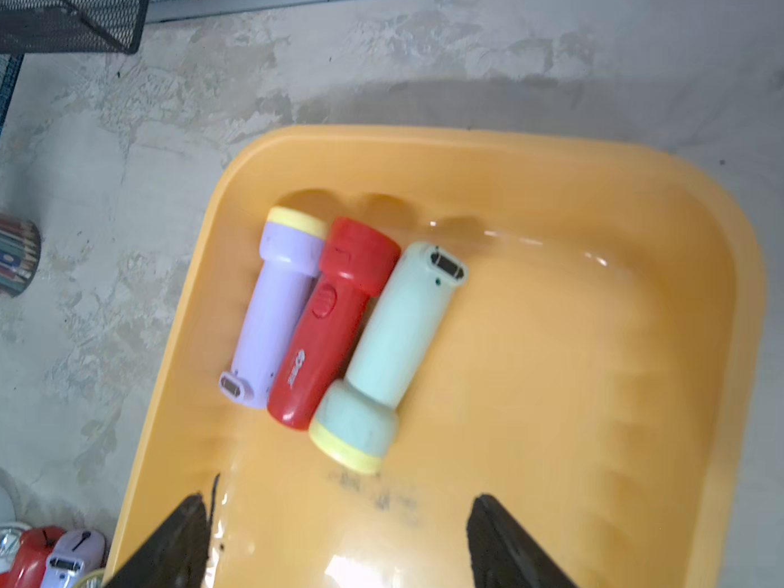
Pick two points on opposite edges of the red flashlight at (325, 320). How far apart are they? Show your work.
Actual size: about 12.0 cm
Opposite edges: (276, 418), (372, 228)
Size in pixels = sqrt((372 - 276)^2 + (418 - 228)^2) = 213 px
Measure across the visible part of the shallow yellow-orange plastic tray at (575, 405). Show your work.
Actual size: about 26.7 cm
Opposite edges: (158, 377), (746, 414)
Size in pixels = sqrt((746 - 158)^2 + (414 - 377)^2) = 589 px
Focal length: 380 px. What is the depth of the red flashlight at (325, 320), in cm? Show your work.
Depth = focal length * actual size / size in pixels = 380 * 12.0 / 213 = 21.4 cm
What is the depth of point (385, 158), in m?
0.20
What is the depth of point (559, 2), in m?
0.24
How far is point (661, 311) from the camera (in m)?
0.19
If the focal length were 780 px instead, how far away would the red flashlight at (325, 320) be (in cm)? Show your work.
Depth = focal length * actual size / size in pixels = 780 * 12.0 / 213 = 43.9 cm
